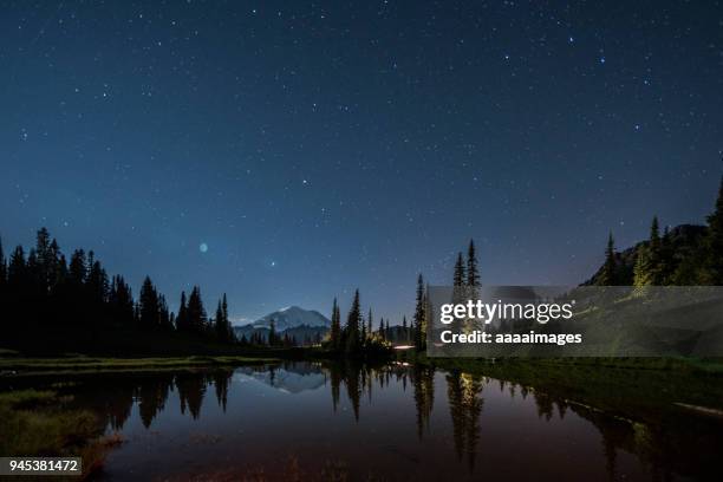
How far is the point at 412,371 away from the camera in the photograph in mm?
58812

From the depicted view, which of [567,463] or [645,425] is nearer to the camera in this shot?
[567,463]

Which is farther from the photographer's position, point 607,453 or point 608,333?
point 608,333

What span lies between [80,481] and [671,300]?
72.4m

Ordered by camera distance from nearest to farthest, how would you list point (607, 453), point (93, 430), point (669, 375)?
point (607, 453) → point (93, 430) → point (669, 375)

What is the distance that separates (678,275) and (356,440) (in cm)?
6595

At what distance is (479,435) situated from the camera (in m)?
20.1

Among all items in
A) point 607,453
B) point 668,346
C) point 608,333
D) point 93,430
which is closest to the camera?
point 607,453

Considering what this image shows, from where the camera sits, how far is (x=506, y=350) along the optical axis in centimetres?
6831

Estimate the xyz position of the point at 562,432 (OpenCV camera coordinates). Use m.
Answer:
(11.06, 10.54, 20.22)

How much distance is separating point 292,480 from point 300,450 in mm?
4194

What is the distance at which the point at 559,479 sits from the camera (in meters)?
13.9

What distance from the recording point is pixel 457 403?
29.0 m

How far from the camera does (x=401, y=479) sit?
13.9 m

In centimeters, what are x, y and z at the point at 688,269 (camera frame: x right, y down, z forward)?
(5207, 461, 5869)

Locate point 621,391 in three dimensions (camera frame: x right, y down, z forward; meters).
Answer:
(21.38, 12.36, 30.22)

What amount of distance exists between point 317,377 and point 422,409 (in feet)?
97.5

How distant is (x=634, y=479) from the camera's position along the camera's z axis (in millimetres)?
13547

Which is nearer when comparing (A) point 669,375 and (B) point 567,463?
(B) point 567,463

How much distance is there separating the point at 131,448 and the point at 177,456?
117 inches

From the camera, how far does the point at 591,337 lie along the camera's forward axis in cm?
6031

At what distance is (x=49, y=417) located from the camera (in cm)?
2052

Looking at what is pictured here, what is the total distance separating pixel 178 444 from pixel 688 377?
42.9 metres
